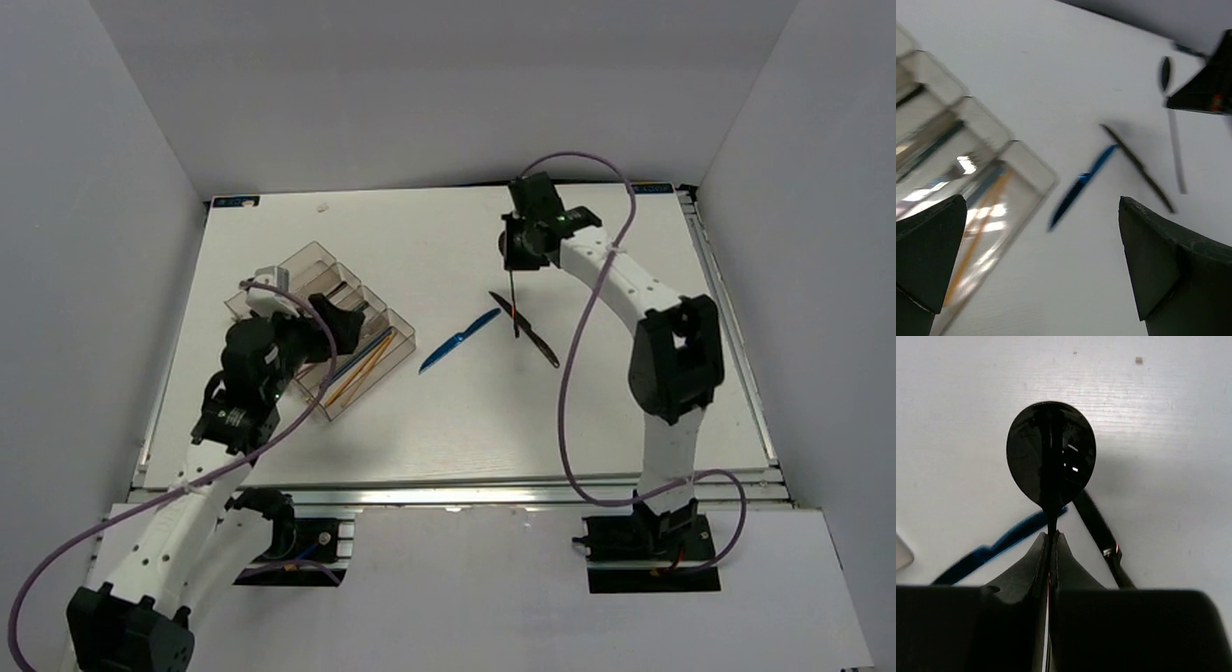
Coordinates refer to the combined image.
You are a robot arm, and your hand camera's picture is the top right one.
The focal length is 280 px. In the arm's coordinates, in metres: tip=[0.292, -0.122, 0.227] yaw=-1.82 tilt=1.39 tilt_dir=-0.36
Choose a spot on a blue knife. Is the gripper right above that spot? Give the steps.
Blue knife: pixel (1083, 185)
Where the gripper would land: (955, 259)
Offset right in the image ≈ 0.179 m
Offset up in the image ≈ 0.128 m
Image right, in the arm's axes = (cos(yaw), sin(yaw)) = (cos(-1.82), sin(-1.82)) = (-0.247, -0.969)
Image up, in the arm's axes = (-sin(yaw), cos(yaw)) = (0.969, -0.247)
Move = offset right · image right + offset up · image up = 0.179 · (-0.247, -0.969) + 0.128 · (0.969, -0.247) = (0.080, -0.205) m
Goal = tip + move = (0.292, -0.122) + (0.080, -0.205) = (0.372, -0.327) m
Length of the move = √(0.080² + (-0.205)²) = 0.220 m
Lined up (within 0.02 m)? 0.220 ≥ 0.02, so no
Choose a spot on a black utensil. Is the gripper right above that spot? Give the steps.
Black utensil: pixel (1140, 168)
Where the gripper would land: (955, 259)
Offset right in the image ≈ 0.305 m
Offset up in the image ≈ 0.188 m
Image right, in the arm's axes = (cos(yaw), sin(yaw)) = (cos(-1.82), sin(-1.82)) = (-0.247, -0.969)
Image up, in the arm's axes = (-sin(yaw), cos(yaw)) = (0.969, -0.247)
Move = offset right · image right + offset up · image up = 0.305 · (-0.247, -0.969) + 0.188 · (0.969, -0.247) = (0.107, -0.342) m
Goal = tip + move = (0.292, -0.122) + (0.107, -0.342) = (0.399, -0.464) m
Length of the move = √(0.107² + (-0.342)²) = 0.358 m
Lined up (within 0.02 m)? 0.358 ≥ 0.02, so no
